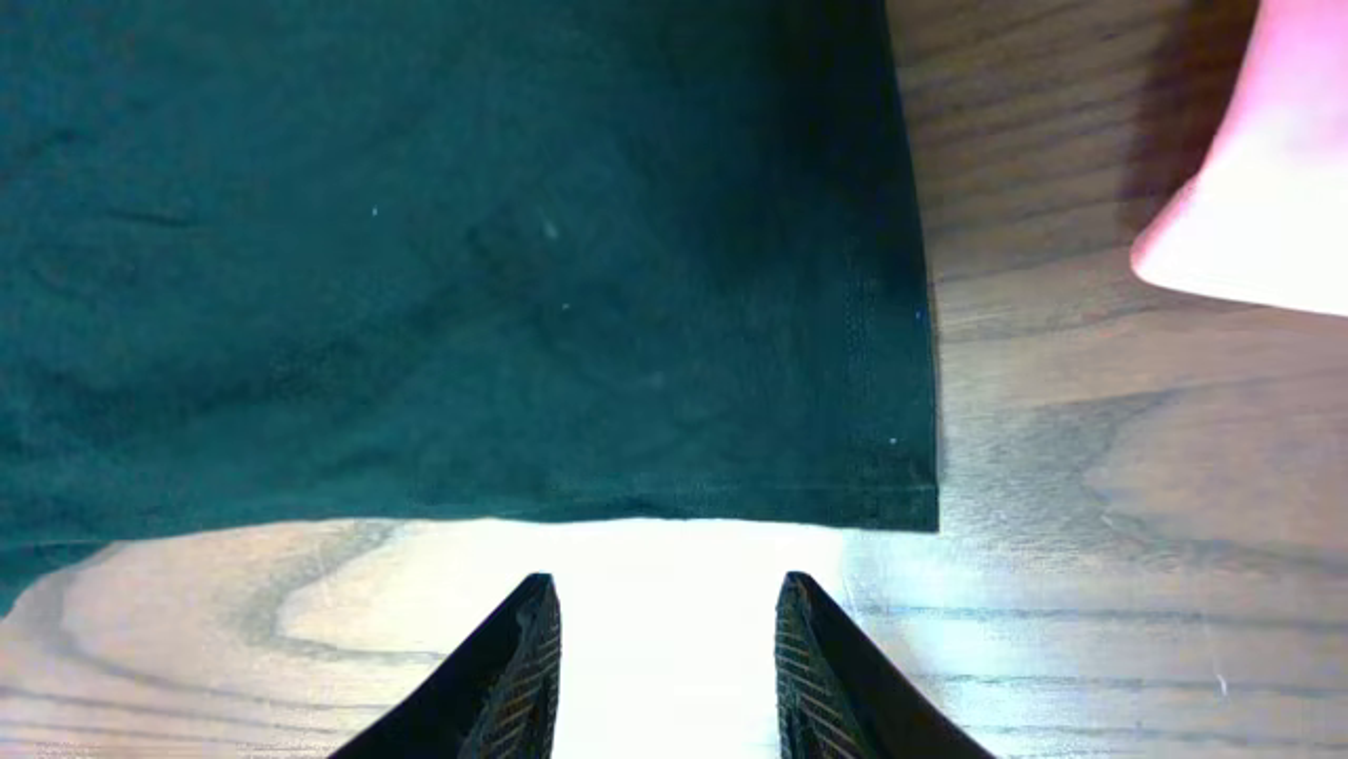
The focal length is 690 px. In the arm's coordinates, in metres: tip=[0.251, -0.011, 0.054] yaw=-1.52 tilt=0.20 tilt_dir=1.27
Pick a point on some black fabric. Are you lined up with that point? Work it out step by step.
Black fabric: at (460, 260)
Spot straight below the gripper: (724, 424)
Offset right in the image ~ -0.062 m
Offset up in the image ~ 0.035 m
Image right, in the arm's axes = (cos(yaw), sin(yaw)) = (cos(-1.52), sin(-1.52)) = (0.051, -0.999)
Image up, in the arm's axes = (-sin(yaw), cos(yaw)) = (0.999, 0.051)
Move = offset right * image right + offset up * image up = -0.062 * (0.051, -0.999) + 0.035 * (0.999, 0.051) = (0.032, 0.064) m
Target = tip + move = (0.251, -0.011) + (0.032, 0.064) = (0.283, 0.053) m
Distance to move = sqrt(0.032**2 + 0.064**2) = 0.072 m
Lined up (within 0.02 m)? 0.072 >= 0.02, so no
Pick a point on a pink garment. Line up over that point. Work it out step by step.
Pink garment: at (1243, 241)
Spot straight below the gripper: (724, 424)
Offset right in the image ~ 0.086 m
Offset up in the image ~ 0.048 m
Image right, in the arm's axes = (cos(yaw), sin(yaw)) = (cos(-1.52), sin(-1.52)) = (0.051, -0.999)
Image up, in the arm's axes = (-sin(yaw), cos(yaw)) = (0.999, 0.051)
Move = offset right * image right + offset up * image up = 0.086 * (0.051, -0.999) + 0.048 * (0.999, 0.051) = (0.052, -0.083) m
Target = tip + move = (0.251, -0.011) + (0.052, -0.083) = (0.303, -0.094) m
Distance to move = sqrt(0.052**2 + (-0.083)**2) = 0.098 m
Lined up before the move (within 0.02 m)? 0.098 >= 0.02, so no
